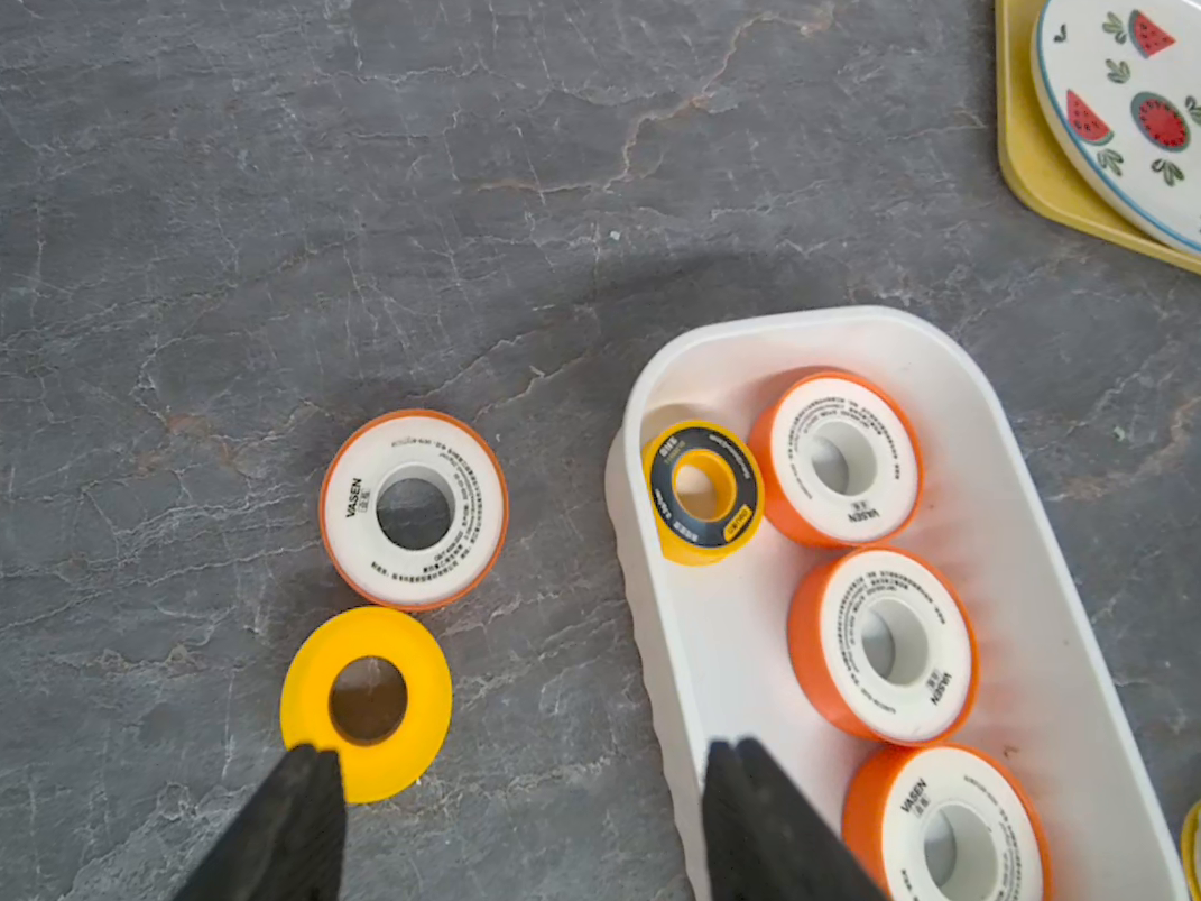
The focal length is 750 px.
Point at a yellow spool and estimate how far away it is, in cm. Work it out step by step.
Location: (375, 631)
Opposite edges: (305, 643), (435, 757)
Size in pixels = sqrt((435 - 305)^2 + (757 - 643)^2) = 173 px
Actual size ≈ 5.7 cm
Depth = focal length * actual size / size in pixels = 750 * 5.7 / 173 = 24.7 cm
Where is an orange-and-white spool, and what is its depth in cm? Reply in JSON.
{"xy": [831, 420], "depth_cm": 33.2}
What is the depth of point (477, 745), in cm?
28.4
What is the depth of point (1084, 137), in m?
0.448
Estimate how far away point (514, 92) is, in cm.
39.2
